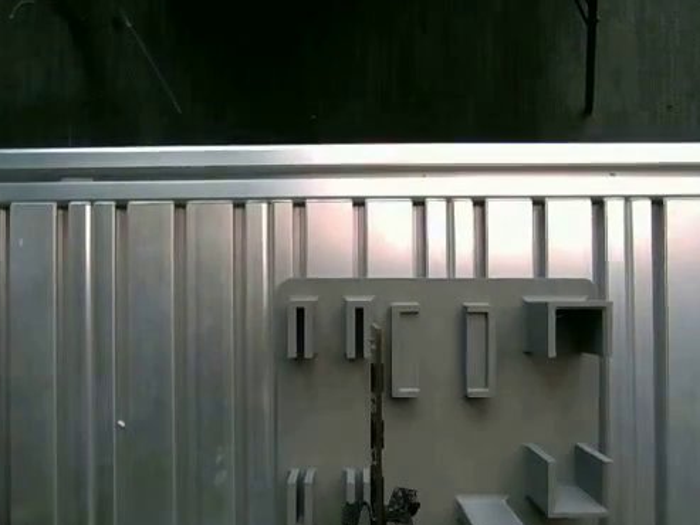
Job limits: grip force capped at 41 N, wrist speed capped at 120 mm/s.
Query: Measure the grey holder plate at (439,439) to the spot at (514,308), straight line. Give it in cm.
Result: 9.7 cm
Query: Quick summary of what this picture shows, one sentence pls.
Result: A grey plate with several raised rectangular holders sits on a grooved metal surface, with a dark area along the top of the frame.
Query: At what distance from the camera does the spot at (633,77) appear (cm)?
Result: 121.3 cm
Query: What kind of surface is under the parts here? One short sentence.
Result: It's a silver metal surface with long parallel grooves.
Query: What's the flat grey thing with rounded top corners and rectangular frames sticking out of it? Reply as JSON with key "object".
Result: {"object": "grey holder plate"}
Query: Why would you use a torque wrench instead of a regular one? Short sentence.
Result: It lets you tighten a fastener to a set torque so it isn't too loose or too tight.
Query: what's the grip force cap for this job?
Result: 41 N
Query: The spot at (493,65) or the grey holder plate at (439,439), farther from camera?
Result: The spot at (493,65)
